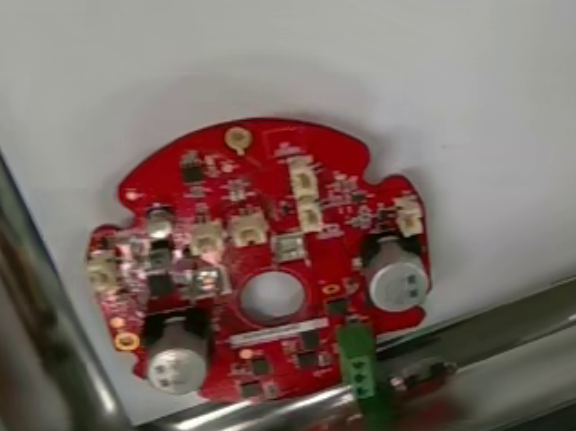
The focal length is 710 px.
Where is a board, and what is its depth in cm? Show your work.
Pixel: (263, 270)
Edges: (88, 273), (426, 245)
Size in pixels = sqrt((426 - 88)^2 + (273 - 245)^2) = 339 px
Physical size ≈ 9.0 cm
Distance = focal length * physical size / size in pixels = 710 * 9.0 / 339 = 18.8 cm
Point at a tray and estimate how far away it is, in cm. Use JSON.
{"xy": [567, 308], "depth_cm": 22.3}
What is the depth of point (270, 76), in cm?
19.1
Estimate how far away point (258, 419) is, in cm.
21.4
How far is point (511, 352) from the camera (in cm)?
21.9
